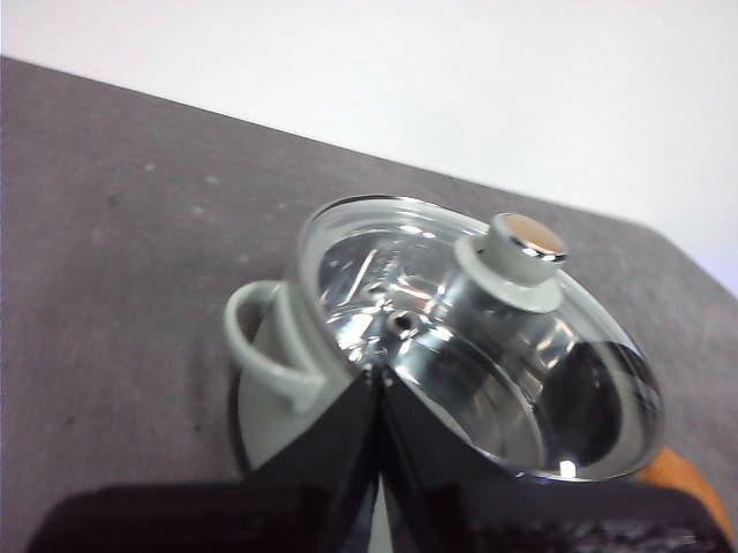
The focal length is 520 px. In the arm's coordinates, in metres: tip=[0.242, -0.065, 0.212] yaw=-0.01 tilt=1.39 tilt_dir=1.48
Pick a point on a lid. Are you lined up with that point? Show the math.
Lid: at (486, 347)
Where the gripper would land if it went straight down: below the image
Offset right in the image: about 0.148 m
Offset up in the image: about 0.231 m
Image right, in the arm's axes = (cos(yaw), sin(yaw)) = (cos(-0.01), sin(-0.01)) = (1.000, -0.010)
Image up, in the arm's axes = (-sin(yaw), cos(yaw)) = (0.010, 1.000)
Move = offset right * image right + offset up * image up = 0.148 * (1.000, -0.010) + 0.231 * (0.010, 1.000) = (0.150, 0.230) m
Goal = tip + move = (0.242, -0.065) + (0.150, 0.230) = (0.392, 0.165) m
Length of the move = sqrt(0.150^2 + 0.230^2) = 0.275 m
Lined up (within 0.02 m)? 0.275 >= 0.02, so no
